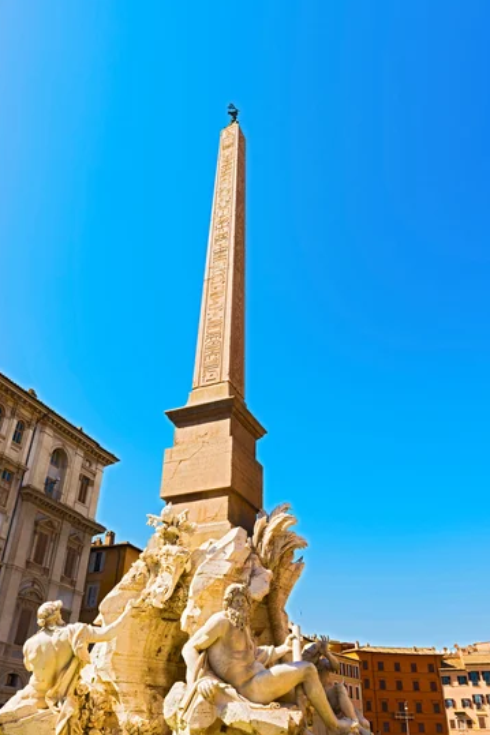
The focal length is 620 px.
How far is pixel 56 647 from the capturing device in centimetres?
509

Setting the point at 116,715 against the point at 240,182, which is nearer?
the point at 116,715

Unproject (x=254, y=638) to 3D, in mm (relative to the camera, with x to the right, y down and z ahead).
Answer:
(95, 2694, 6116)

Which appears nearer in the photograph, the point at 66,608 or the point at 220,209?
the point at 220,209

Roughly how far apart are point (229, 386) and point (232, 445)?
1168mm

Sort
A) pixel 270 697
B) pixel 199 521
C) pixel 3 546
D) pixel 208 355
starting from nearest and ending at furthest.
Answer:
1. pixel 270 697
2. pixel 199 521
3. pixel 208 355
4. pixel 3 546

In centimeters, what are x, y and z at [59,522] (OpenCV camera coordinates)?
(-669, 561, 2242)

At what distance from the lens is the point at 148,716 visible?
5.56m

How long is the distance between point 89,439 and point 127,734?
2020cm

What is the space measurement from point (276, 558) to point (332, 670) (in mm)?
1238

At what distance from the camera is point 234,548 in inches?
239

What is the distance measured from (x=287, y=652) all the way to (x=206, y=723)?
3.89 ft

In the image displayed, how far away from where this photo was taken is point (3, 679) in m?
18.2

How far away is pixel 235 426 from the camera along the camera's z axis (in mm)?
7670

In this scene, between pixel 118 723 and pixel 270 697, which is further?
pixel 118 723

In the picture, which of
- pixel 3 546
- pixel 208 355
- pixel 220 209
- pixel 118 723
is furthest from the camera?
pixel 3 546

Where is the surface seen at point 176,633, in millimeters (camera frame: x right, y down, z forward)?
(-678, 2645, 6139)

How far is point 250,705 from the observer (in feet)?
14.1

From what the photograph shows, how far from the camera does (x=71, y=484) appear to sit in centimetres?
2341

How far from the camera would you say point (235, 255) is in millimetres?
9902

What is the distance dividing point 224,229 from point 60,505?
599 inches

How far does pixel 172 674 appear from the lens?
6102 millimetres

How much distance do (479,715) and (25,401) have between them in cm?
3657
